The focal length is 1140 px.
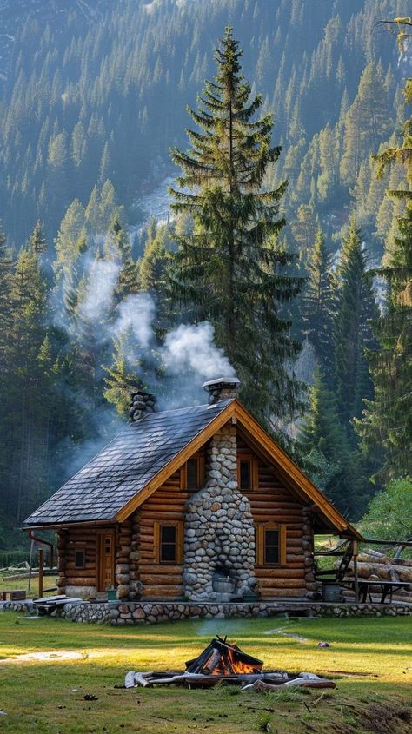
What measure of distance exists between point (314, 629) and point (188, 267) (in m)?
18.2

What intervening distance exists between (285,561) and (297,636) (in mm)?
7340

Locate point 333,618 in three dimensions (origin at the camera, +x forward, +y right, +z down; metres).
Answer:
(29.39, 3.28, 6.47)

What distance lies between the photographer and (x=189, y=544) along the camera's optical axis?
99.2 ft

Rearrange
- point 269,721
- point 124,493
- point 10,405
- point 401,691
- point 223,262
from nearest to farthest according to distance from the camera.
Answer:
point 269,721 < point 401,691 < point 124,493 < point 223,262 < point 10,405

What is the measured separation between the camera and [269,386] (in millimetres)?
42469

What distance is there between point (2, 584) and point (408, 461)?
54.7ft

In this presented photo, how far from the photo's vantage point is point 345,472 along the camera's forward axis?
6619 centimetres

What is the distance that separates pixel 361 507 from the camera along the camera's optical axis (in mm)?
65625

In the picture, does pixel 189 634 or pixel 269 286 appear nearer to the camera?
pixel 189 634

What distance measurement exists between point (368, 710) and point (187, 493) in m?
16.5

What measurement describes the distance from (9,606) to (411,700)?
1978 centimetres

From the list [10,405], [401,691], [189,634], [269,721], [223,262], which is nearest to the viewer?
[269,721]

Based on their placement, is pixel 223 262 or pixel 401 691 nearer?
pixel 401 691

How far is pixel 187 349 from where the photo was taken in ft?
131

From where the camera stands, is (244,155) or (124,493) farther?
(244,155)

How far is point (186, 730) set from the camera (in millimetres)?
12680

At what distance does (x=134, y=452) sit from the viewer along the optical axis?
32.9 meters

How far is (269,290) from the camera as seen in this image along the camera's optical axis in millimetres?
40812

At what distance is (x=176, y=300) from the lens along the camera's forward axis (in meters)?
40.6

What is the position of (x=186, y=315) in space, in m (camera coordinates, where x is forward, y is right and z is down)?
(40.41, -0.69, -1.82)

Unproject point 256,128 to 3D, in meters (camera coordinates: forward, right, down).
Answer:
(44.16, 1.97, -9.25)

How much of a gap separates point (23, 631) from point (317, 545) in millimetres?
26180
